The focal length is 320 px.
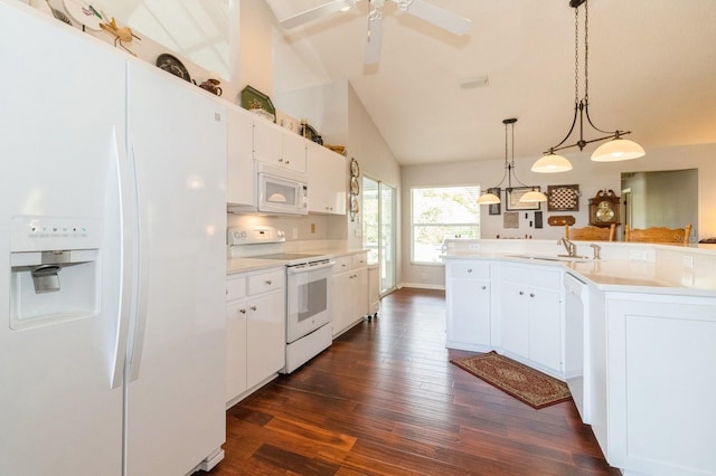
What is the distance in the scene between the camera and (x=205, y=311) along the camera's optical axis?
5.04 ft

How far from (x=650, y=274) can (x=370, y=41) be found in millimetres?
2446

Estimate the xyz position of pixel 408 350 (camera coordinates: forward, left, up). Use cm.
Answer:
(322, -52, -115)

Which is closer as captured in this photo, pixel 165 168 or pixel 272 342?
pixel 165 168

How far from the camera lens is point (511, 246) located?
144 inches

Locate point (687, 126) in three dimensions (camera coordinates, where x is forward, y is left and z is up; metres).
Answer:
(4.69, -4.90, 1.66)

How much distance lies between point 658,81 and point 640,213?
450 centimetres

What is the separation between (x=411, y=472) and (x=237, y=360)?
48.8 inches

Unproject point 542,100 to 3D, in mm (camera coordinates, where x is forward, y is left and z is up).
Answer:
(4414, -2577, 1935)

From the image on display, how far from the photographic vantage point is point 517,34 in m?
3.39

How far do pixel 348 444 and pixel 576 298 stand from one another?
5.65ft

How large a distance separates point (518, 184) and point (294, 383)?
18.5 feet

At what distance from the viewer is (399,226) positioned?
6.85 metres

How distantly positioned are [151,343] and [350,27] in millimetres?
3689

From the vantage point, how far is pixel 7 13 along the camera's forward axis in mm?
896

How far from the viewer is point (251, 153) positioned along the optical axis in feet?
8.84

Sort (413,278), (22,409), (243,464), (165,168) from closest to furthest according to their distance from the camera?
(22,409), (165,168), (243,464), (413,278)

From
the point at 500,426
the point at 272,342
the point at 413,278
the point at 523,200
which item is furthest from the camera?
the point at 413,278

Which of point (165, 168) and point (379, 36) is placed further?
point (379, 36)

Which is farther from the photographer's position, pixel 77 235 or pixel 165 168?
pixel 165 168

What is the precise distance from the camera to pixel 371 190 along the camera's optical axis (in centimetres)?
565

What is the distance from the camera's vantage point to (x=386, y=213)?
252 inches

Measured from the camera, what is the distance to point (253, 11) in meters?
3.14
